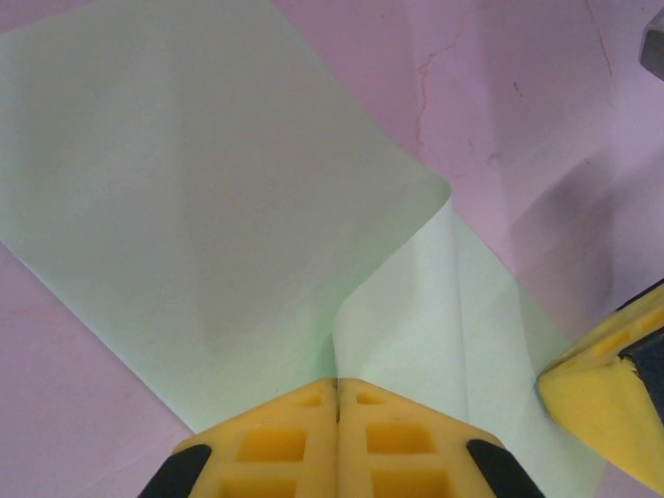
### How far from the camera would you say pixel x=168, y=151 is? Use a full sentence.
The distance from the camera to pixel x=168, y=151 is 10.7 cm.

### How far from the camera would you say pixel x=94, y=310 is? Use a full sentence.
The distance from the camera to pixel x=94, y=310 is 9.3 cm.

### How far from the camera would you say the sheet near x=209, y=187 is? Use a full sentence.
The distance from the camera to the sheet near x=209, y=187 is 10.9 cm.

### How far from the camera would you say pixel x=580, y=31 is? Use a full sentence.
The distance from the camera to pixel x=580, y=31 is 18.5 cm.

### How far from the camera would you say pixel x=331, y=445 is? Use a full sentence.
The distance from the camera to pixel x=331, y=445 is 6.3 cm.

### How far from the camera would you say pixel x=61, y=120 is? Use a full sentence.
The distance from the camera to pixel x=61, y=120 is 10.0 cm.

